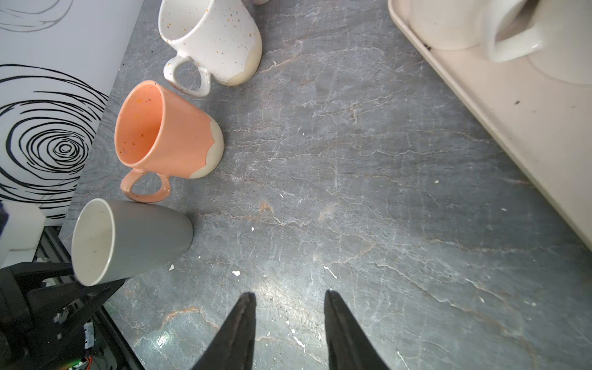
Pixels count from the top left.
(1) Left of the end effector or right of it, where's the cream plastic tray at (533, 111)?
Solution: right
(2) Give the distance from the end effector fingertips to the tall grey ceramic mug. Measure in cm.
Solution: 18.8
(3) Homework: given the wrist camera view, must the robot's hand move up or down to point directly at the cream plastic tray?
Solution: up
